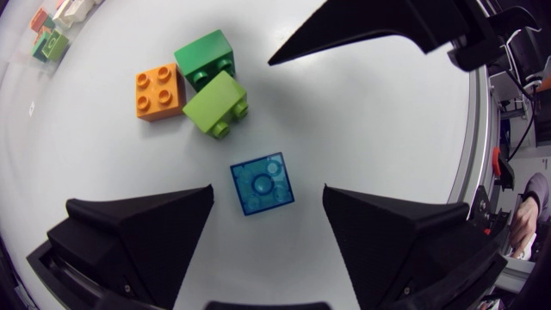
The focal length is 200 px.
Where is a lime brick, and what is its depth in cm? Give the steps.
Position in the image: (215, 102)
Endpoints: (198, 127), (239, 86)
Apparent span = √((239 − 198)² + (127 − 86)²) = 58 px
Actual span ≈ 3.1 cm
Distance = focal length × actual span ÷ apparent span = 200 × 3.1 ÷ 58 = 10.7 cm
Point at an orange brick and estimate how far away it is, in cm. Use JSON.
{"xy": [158, 91], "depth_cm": 10.8}
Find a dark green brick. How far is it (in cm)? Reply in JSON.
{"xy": [205, 58], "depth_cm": 10.0}
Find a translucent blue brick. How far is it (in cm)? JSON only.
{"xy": [262, 182], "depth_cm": 11.1}
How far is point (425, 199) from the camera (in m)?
0.143
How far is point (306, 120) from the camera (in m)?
0.135
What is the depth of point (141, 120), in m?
0.123
